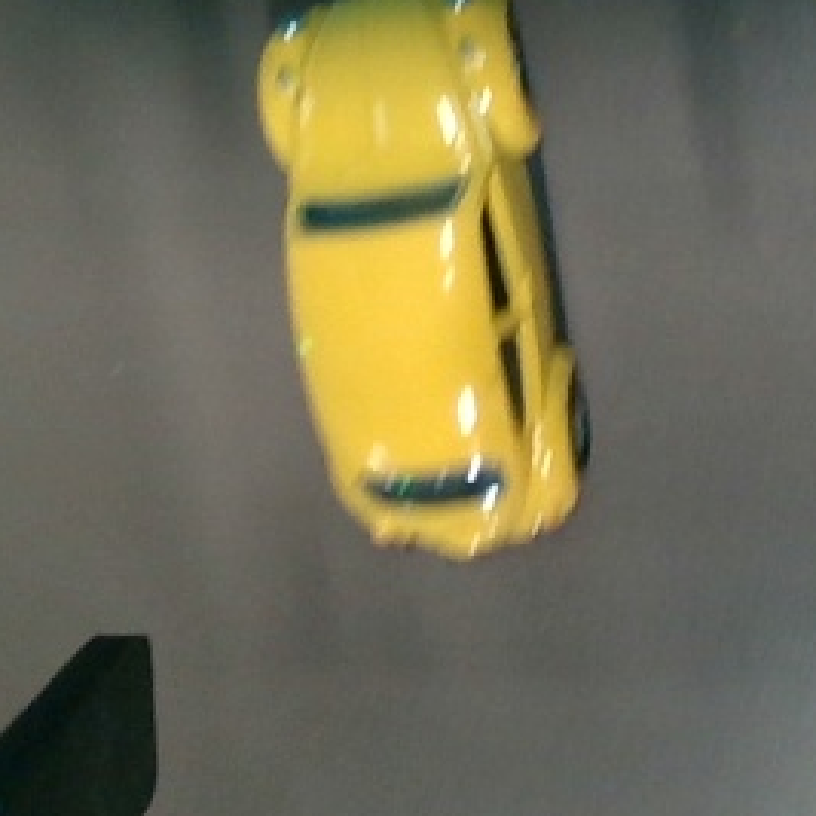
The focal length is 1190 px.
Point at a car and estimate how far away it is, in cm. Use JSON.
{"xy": [423, 267], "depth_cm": 20.3}
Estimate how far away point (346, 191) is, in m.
0.208
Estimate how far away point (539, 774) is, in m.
0.248
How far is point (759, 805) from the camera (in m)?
0.242
